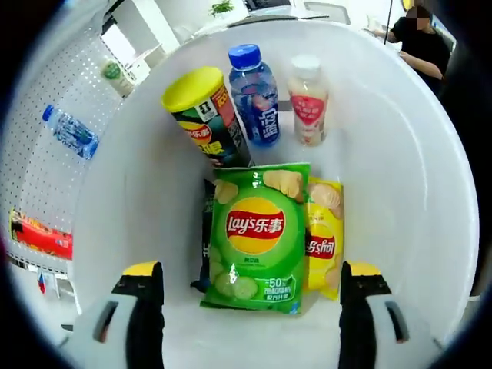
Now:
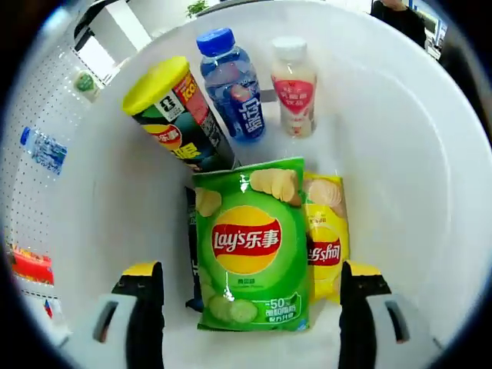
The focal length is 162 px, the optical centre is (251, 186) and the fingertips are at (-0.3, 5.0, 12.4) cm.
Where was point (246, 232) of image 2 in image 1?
[256, 218]
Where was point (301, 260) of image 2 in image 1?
[299, 249]
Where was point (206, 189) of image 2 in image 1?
[225, 181]
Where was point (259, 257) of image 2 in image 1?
[264, 240]
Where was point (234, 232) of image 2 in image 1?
[246, 218]
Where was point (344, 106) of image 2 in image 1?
[350, 121]
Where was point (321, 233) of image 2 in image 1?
[319, 229]
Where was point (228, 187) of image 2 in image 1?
[244, 182]
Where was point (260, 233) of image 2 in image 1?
[268, 220]
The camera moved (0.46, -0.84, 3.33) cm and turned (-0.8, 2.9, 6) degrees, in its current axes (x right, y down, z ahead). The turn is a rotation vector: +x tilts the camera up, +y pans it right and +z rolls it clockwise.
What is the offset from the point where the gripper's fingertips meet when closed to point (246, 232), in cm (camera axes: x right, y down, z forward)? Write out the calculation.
Same point in image 1: (256, 218)
Lens distortion: small
Corrected for the turn = (256, 218) rotated by (0.8, -2.9, -6) degrees = (251, 215)
Shift in y = 215 - 232 = -17 px
Pixels from centre = 215 - 186 = 29 px
Depth = (focal length * move down - pixels from centre * move ahead) / shift = (162 * (-0.84) - 29 * 3.33) / (-17) = (-136.08 - 96.57) / (-17) = -232.65 / (-17) = 13.7 cm
Right of the camera = (x - centre x) * depth / focal length = (246 - 251) * 13.7 / 162 = -0.4 cm
Down from the camera = (y - centre y) * depth / focal length = (232 - 186) * 13.7 / 162 = 3.9 cm
From the fingertips = (right, down, depth) - fingertips = (-0.4, 3.9, 13.7) - (-0.3, 5.0, 12.4) = (-0.1, -1.1, 1.3) cm
Between the fingers? maybe
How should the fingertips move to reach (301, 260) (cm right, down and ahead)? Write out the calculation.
Same point in image 1: (299, 249)
Lens distortion: too large to triangulate
Estimated depth ≈ 13.2 cm
Right of the camera ≈ 4.6 cm
Down from the camera ≈ 6.8 cm
From the fingertips = (right, down, depth) - fingertips = (4.6, 6.8, 13.2) - (-0.3, 5.0, 12.4) = (4.9, 1.8, 0.8) cm
Between the fingers? maybe
